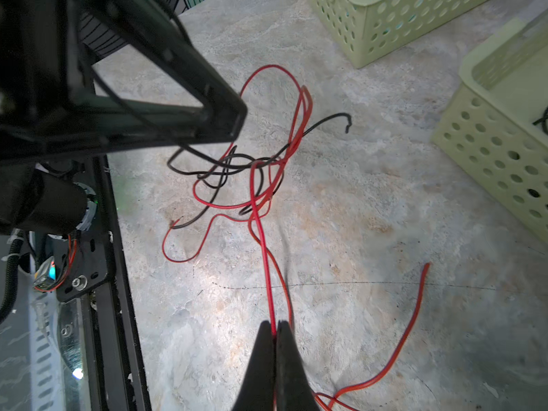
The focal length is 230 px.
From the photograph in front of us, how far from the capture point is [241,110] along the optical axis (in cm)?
9.2

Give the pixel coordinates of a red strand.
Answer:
[265, 256]

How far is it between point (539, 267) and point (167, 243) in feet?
1.191

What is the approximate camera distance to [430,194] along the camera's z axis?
236 millimetres

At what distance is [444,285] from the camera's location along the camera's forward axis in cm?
21.2

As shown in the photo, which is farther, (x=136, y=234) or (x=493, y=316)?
(x=136, y=234)

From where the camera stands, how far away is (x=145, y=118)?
0.080 meters

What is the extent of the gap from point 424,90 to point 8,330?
1.824 ft

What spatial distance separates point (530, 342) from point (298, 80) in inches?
13.16

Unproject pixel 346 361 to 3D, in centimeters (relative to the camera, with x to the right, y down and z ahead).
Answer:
(6.4, 13.0, 20.8)

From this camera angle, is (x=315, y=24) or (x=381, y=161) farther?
(x=315, y=24)

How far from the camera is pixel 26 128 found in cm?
6.6

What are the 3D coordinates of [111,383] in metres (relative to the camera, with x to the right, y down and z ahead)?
(-0.166, 0.168, 0.234)

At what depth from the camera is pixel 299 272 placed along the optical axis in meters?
0.236

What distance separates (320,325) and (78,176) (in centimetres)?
35.6

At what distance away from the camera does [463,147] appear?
21.8 centimetres

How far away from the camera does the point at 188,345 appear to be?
9.22 inches

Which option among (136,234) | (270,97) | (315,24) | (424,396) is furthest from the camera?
(315,24)
